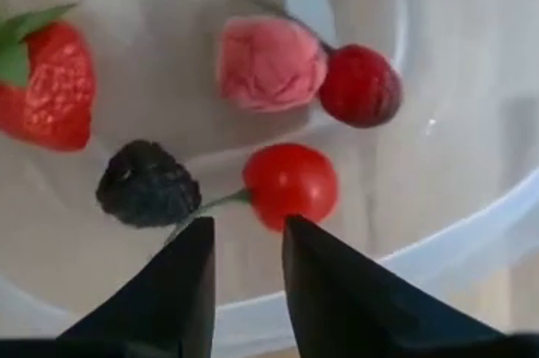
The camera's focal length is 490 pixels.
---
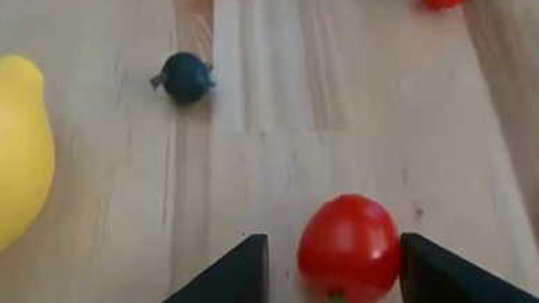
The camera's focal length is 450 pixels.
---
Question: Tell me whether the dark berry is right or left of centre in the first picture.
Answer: left

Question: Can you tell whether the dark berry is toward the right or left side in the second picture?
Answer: left

